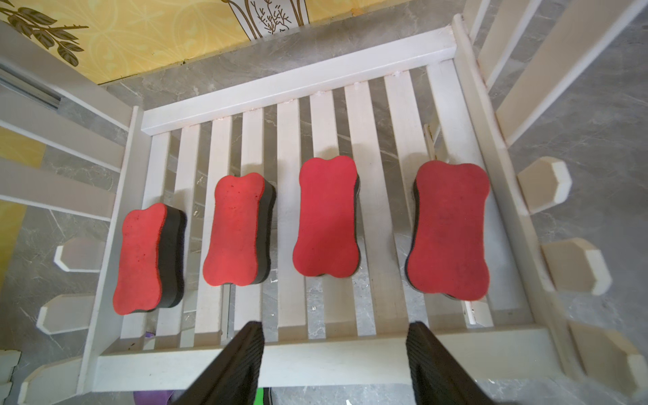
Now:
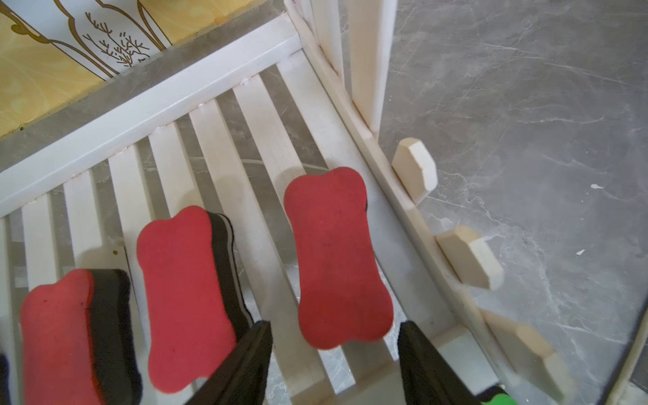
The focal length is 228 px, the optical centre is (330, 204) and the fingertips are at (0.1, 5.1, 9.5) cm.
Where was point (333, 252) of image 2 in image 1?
[449, 226]
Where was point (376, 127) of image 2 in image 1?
[512, 141]
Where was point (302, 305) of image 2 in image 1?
[413, 254]
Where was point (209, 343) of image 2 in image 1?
[338, 254]
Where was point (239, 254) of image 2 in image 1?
[360, 205]
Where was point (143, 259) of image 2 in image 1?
[303, 180]
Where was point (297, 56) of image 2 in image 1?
[446, 64]
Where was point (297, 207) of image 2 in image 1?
[426, 183]
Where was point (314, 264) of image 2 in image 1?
[430, 228]
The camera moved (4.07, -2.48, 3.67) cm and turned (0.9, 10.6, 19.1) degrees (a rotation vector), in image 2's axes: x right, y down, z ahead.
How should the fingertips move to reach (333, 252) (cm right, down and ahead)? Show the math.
Same point in image 1: (449, 226)
Lens distortion: small
Corrected for the turn = (449, 226) rotated by (-0.9, -10.6, -19.1) degrees = (401, 197)
Disparity in x = 401 - 333 = 68 px
Pixels from centre = 401 - 330 = 71 px
Depth = (focal length * move right - pixels from centre * move ahead) / disparity = (228 * 4.07 - 71 * 3.67) / 68 = (927.96 - 260.57) / 68 = 667.39 / 68 = 9.8 cm
Right of the camera ≈ 0.1 cm
Down from the camera ≈ 1.9 cm
Offset = (right, down, depth) - fingertips = (0.1, 1.9, 9.8) - (0.1, 5.1, 9.5) = (0.0, -3.2, 0.3) cm
Between the fingers? no
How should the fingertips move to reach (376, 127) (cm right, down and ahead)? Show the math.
Same point in image 1: (512, 141)
Lens distortion: small
Corrected for the turn = (512, 141) rotated by (-0.9, -10.6, -19.1) degrees = (426, 108)
Disparity in x = 426 - 376 = 50 px
Pixels from centre = 426 - 330 = 96 px
Depth = (focal length * move right - pixels from centre * move ahead) / disparity = (228 * 4.07 - 96 * 3.67) / 50 = (927.96 - 352.32) / 50 = 575.64 / 50 = 11.5 cm
Right of the camera ≈ 2.3 cm
Down from the camera ≈ -3.6 cm
Offset = (right, down, depth) - fingertips = (2.3, -3.6, 11.5) - (0.1, 5.1, 9.5) = (2.2, -8.7, 2.0) cm
Between the fingers? no
